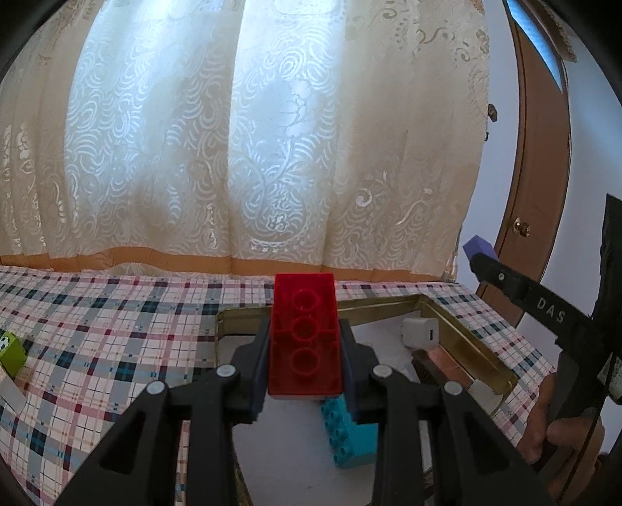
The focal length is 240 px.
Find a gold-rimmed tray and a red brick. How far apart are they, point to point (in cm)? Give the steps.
Gold-rimmed tray: at (463, 343), depth ≈ 25.0 cm
Red brick: at (305, 335), depth ≈ 11.0 cm
Gap across the image ≈ 21.9 cm
Depth gap = 25.0 - 11.0 = 14.0 cm
Straight-line distance = √(gap across the image² + depth gap²) = √(21.9² + 14.0²) = 26.0 cm
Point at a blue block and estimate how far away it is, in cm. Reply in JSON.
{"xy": [480, 249], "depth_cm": 16.2}
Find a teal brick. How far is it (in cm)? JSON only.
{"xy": [350, 436], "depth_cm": 13.1}
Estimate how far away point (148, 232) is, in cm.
30.9
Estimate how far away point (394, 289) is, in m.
0.426
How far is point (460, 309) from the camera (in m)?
0.400
